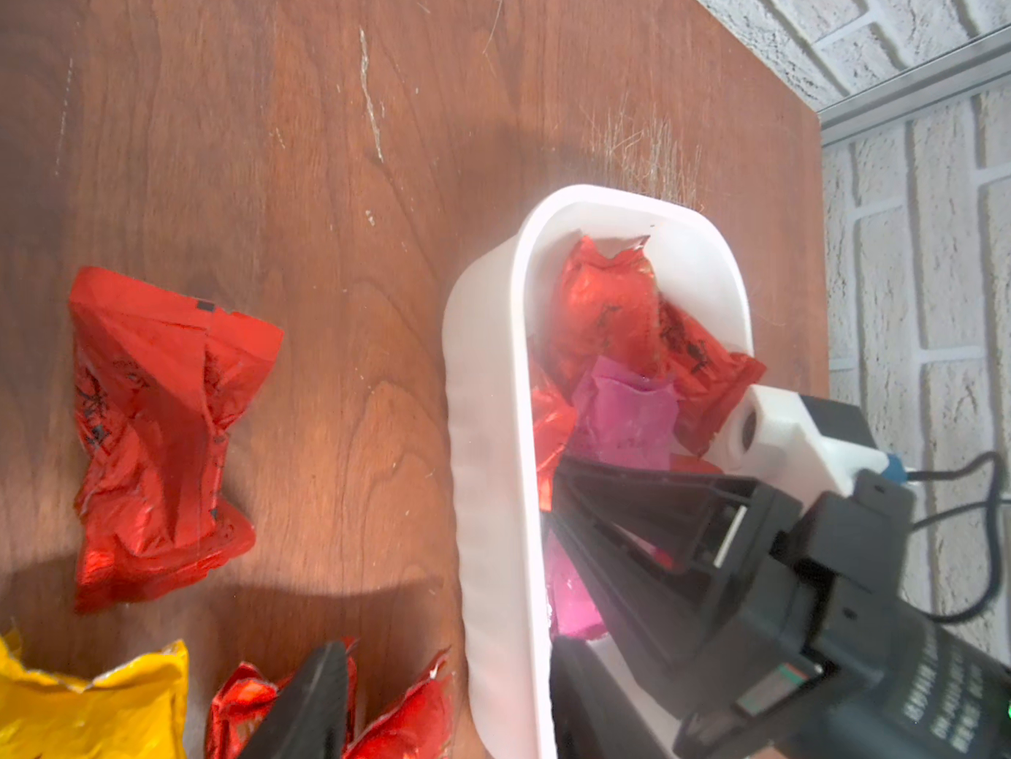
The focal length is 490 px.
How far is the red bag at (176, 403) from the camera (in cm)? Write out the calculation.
True size: about 8.4 cm
Endpoints: (175, 294), (180, 587)
Apparent size = sqrt((180 - 175)^2 + (587 - 294)^2) = 293 px
Distance from the camera = focal length * true size / apparent size = 490 * 8.4 / 293 = 14.0 cm
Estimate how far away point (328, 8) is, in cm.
20.9
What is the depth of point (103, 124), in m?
0.16
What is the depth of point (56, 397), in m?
0.15
